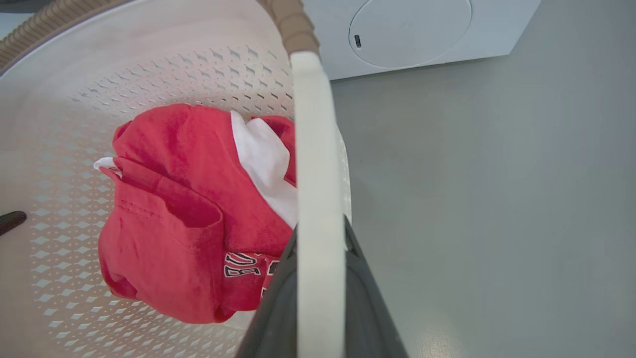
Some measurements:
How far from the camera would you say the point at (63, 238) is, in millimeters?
225
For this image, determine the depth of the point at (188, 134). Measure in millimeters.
191
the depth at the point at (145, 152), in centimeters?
19.9
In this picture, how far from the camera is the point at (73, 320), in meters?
0.209
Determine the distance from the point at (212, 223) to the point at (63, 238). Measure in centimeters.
18.2
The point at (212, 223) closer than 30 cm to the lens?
Yes.
